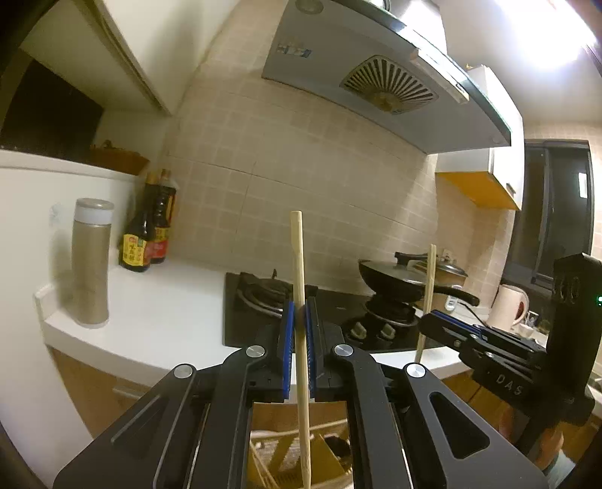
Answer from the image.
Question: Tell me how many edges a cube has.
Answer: 12 edges

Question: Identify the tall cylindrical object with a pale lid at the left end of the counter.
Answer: It looks like a tumbler or drink bottle.

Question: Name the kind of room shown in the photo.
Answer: A kitchen

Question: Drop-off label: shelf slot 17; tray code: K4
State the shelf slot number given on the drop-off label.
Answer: Slot 17

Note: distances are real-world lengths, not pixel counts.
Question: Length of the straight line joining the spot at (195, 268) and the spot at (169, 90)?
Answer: Looks like 60.3cm.

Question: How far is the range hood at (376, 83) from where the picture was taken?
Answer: It's about 60.1cm away.

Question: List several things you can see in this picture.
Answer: Range hood, gas stove, pan with lid, pot, dark sauce bottles, tumbler, kettle, wooden sticks, robot grippers

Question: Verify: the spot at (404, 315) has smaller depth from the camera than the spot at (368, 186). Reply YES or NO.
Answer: YES

